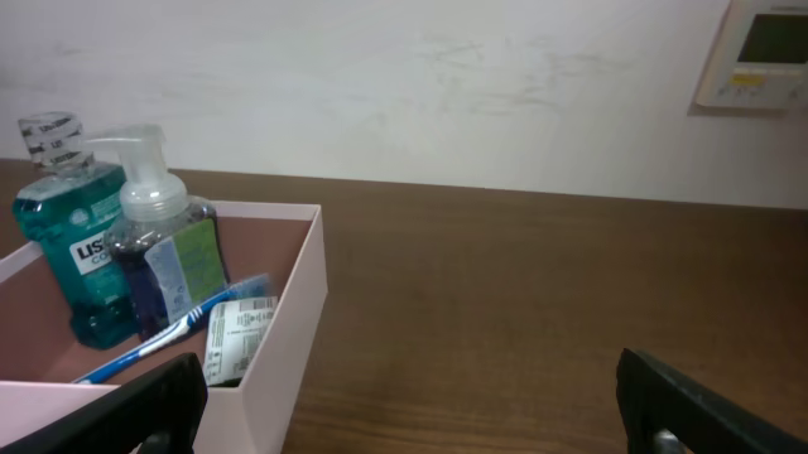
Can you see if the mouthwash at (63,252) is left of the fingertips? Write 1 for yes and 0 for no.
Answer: 1
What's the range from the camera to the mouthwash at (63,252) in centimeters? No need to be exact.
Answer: 27 cm.
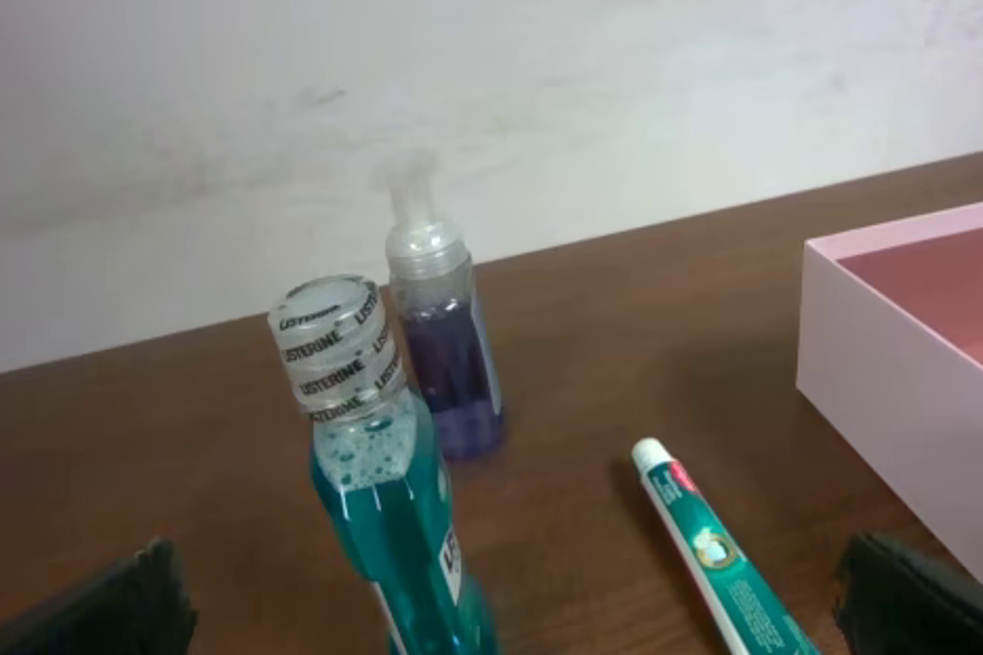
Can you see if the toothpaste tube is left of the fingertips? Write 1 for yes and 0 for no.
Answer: 0
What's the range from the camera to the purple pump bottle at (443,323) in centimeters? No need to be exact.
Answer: 35 cm.
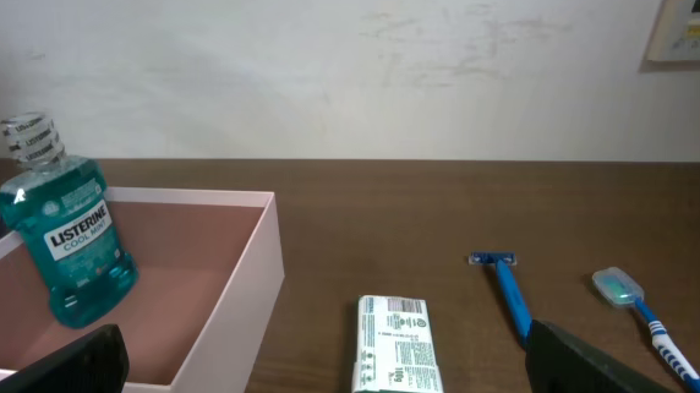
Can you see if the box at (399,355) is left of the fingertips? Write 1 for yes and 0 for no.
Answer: 0
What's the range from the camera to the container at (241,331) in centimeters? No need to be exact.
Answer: 27 cm.
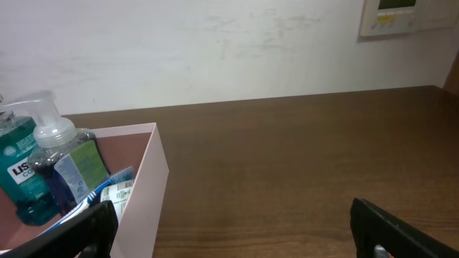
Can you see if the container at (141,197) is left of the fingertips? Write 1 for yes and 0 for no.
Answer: 1
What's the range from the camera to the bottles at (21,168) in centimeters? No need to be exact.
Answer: 27 cm.
